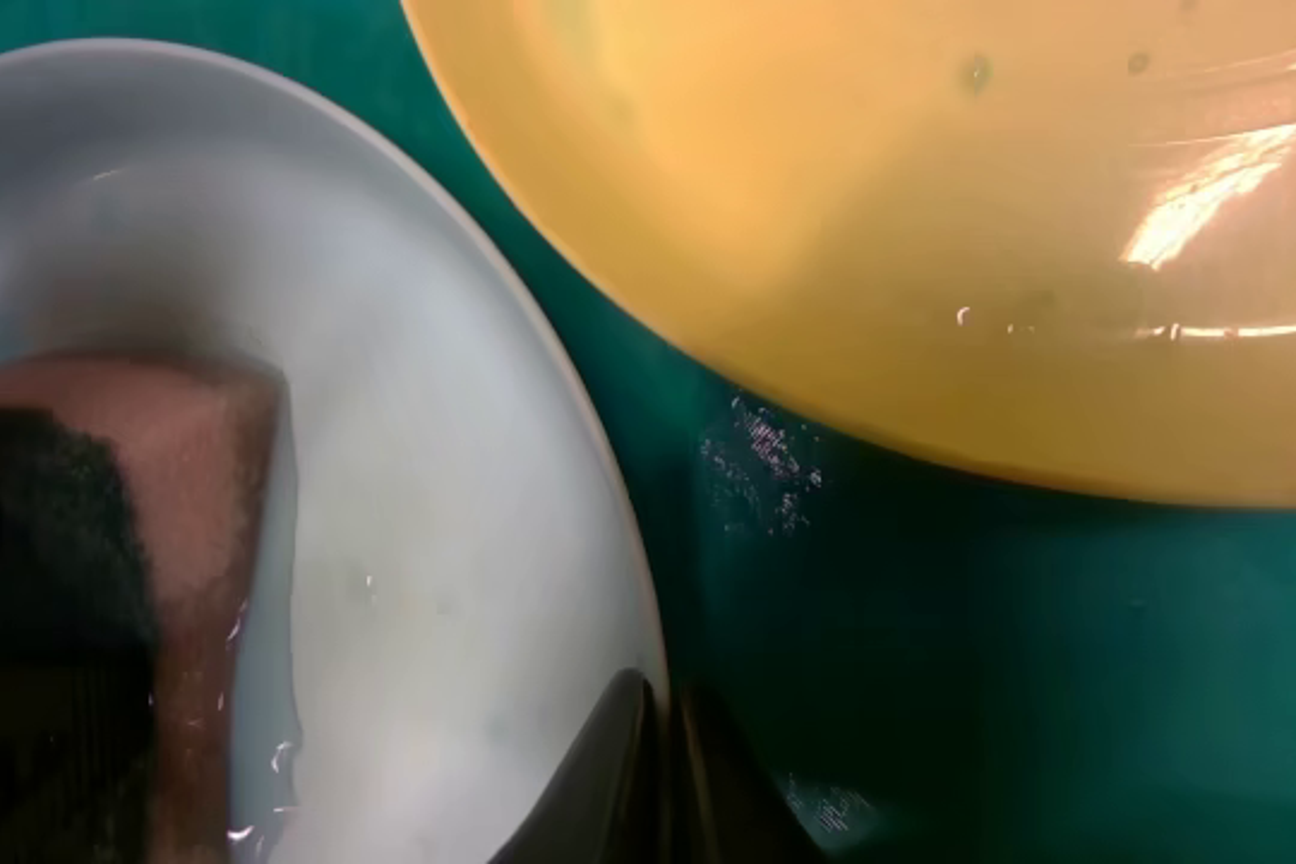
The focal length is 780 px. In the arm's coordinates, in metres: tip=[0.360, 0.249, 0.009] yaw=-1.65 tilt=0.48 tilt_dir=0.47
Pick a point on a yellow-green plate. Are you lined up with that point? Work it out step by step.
Yellow-green plate: pixel (980, 217)
Spot straight below the gripper: (684, 679)
Offset right in the image ≈ 0.037 m
Offset up in the image ≈ 0.060 m
Image right, in the arm's axes = (cos(yaw), sin(yaw)) = (cos(-1.65), sin(-1.65)) = (-0.079, -0.997)
Image up, in the arm's axes = (-sin(yaw), cos(yaw)) = (0.997, -0.079)
Move = offset right · image right + offset up · image up = 0.037 · (-0.079, -0.997) + 0.060 · (0.997, -0.079) = (0.057, -0.042) m
New position = tip + move = (0.360, 0.249) + (0.057, -0.042) = (0.417, 0.207) m
Length of the move = √(0.057² + (-0.042)²) = 0.071 m
Lined up (within 0.02 m)? 0.071 ≥ 0.02, so no
